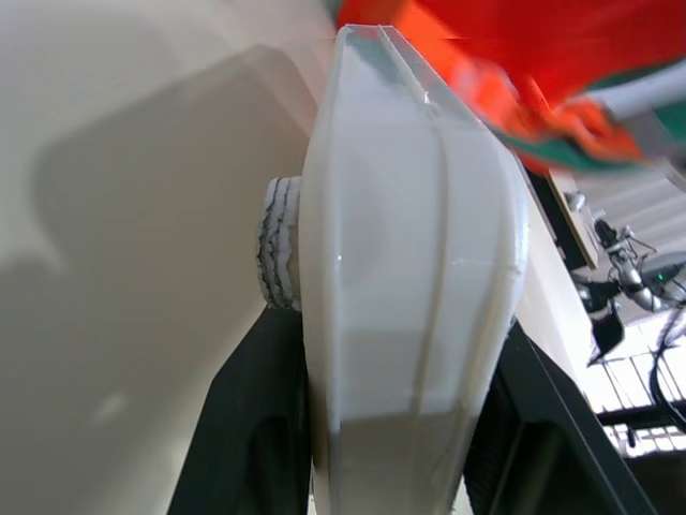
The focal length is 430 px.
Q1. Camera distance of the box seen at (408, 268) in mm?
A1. 56 millimeters

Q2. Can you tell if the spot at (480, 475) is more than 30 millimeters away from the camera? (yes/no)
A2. yes

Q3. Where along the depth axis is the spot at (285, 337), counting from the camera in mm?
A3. 71 millimeters

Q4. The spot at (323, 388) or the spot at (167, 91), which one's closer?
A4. the spot at (323, 388)

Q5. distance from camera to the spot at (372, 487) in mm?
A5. 69 millimeters

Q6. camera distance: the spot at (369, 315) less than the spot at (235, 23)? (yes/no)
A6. yes

